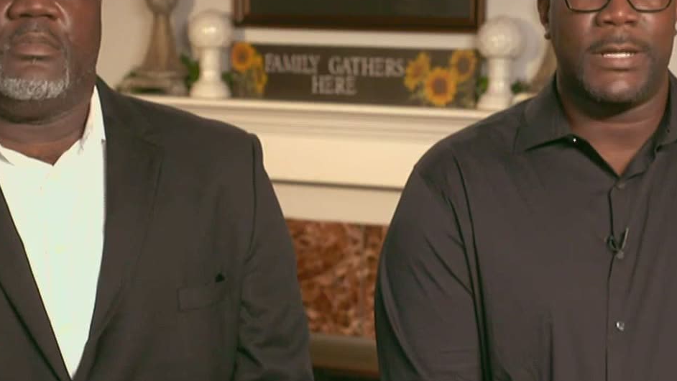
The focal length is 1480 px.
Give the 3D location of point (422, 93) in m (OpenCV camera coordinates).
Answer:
(0.30, -0.34, 5.24)

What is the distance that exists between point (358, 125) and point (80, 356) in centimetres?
332

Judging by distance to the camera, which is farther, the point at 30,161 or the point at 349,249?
the point at 349,249

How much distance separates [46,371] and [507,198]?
2.26ft

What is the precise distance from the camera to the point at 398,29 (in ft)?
17.5

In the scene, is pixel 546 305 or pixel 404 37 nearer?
pixel 546 305

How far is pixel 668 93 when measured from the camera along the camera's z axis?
216 centimetres

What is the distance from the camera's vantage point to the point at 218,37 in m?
5.37

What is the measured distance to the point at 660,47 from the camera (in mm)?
2062

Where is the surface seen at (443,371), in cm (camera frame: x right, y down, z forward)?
(15, 25, 208)

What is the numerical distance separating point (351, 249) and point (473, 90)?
71 centimetres

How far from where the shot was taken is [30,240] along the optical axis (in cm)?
195

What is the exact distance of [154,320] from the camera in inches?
76.8

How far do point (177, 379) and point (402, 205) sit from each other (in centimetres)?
44

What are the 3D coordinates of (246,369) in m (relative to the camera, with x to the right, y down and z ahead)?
(-0.13, 0.25, 2.04)

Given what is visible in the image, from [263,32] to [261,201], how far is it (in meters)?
3.56

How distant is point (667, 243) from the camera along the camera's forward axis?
207cm

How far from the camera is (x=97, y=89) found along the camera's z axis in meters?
2.08

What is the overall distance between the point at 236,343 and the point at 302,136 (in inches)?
129

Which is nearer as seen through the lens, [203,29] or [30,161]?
[30,161]

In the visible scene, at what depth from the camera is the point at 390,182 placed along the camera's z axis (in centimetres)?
516
